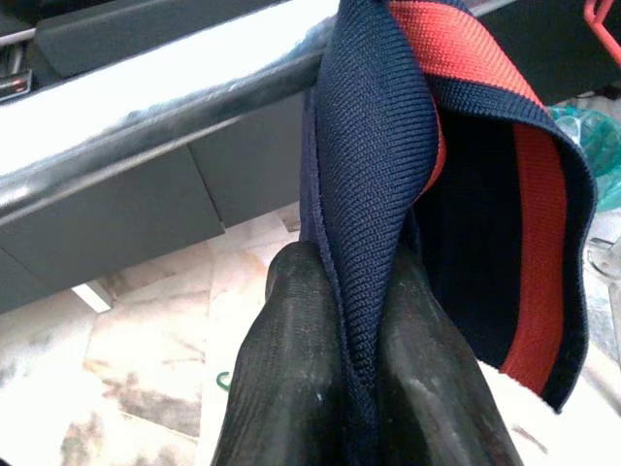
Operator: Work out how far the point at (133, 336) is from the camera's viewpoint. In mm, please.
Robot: 918 millimetres
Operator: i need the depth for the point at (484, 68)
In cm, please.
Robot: 6.9 centimetres
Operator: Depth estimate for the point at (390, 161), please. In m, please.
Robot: 0.067 metres
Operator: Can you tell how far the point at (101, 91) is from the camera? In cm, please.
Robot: 8.9 centimetres
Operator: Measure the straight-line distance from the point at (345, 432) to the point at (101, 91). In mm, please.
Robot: 88 millimetres
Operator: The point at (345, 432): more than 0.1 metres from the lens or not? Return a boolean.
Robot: false
